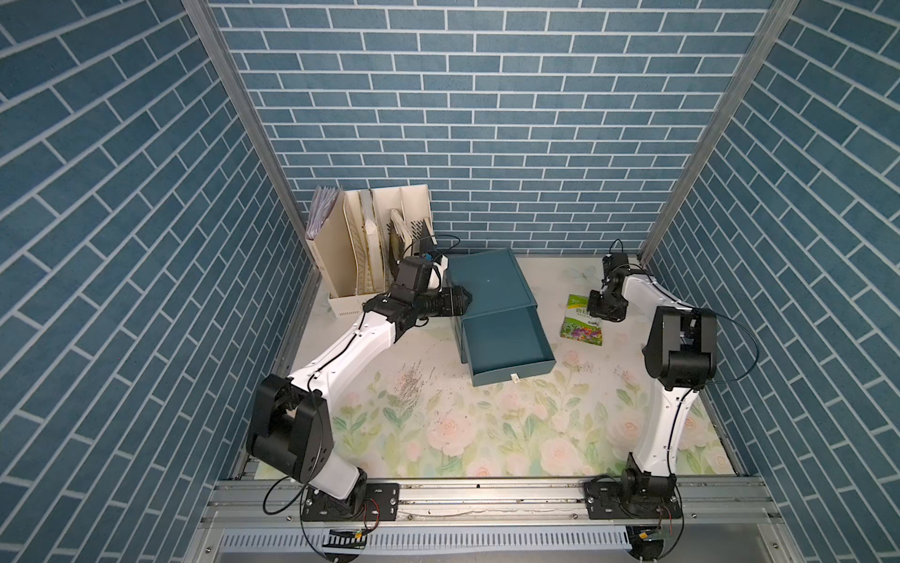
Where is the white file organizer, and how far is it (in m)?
(353, 246), 1.041 m
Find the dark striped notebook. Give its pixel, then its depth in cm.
(419, 228), 117.5 cm
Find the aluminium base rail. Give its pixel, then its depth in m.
(437, 521), 0.738 m
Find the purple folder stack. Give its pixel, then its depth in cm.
(325, 198), 95.8 cm
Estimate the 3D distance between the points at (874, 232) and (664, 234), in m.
0.607
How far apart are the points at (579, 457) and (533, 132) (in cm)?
83.5
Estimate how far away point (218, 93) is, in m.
0.791
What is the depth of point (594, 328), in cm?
103.9
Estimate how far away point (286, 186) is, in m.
1.033
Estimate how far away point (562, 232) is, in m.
1.197
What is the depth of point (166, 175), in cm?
64.2
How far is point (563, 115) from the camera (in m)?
0.896
